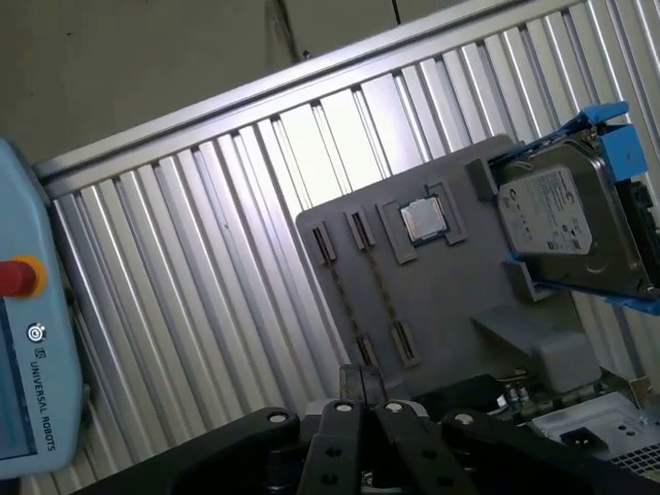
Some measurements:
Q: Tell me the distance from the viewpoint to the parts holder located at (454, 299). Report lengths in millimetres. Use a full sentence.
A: In this image, the depth of the parts holder located at (454, 299) is roughly 365 millimetres.
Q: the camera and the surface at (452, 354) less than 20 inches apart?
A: Yes.
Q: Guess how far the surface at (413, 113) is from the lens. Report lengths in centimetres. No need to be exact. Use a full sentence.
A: In this image, the depth of the surface at (413, 113) is roughly 37 centimetres.
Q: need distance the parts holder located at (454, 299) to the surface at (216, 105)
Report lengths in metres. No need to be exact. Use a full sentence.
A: The vector from the parts holder located at (454, 299) to the surface at (216, 105) has a length of 0.28 metres.
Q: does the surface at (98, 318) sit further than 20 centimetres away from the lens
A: Yes.
